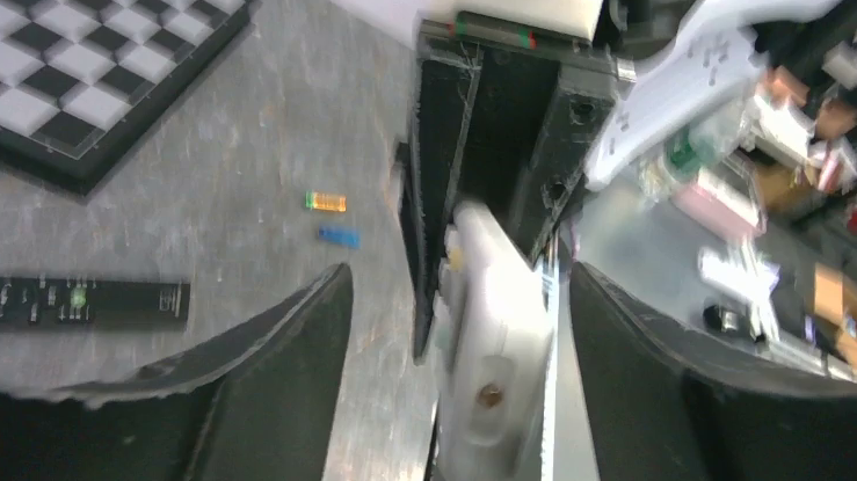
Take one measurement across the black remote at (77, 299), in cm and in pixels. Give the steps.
True size ≈ 3.5 cm
Edges: (77, 325), (78, 277)
Size in the image = √((78 - 77)² + (325 - 277)²) = 48 px
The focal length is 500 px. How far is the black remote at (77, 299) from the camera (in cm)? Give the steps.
Distance = focal length × true size / size in the image = 500 × 3.5 / 48 = 36.5 cm
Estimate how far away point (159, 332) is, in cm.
38.4
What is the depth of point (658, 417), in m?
0.079
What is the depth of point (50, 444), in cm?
4.4
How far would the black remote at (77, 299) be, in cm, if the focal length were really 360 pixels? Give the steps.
Distance = focal length × true size / size in the image = 360 × 3.5 / 48 = 26.2 cm
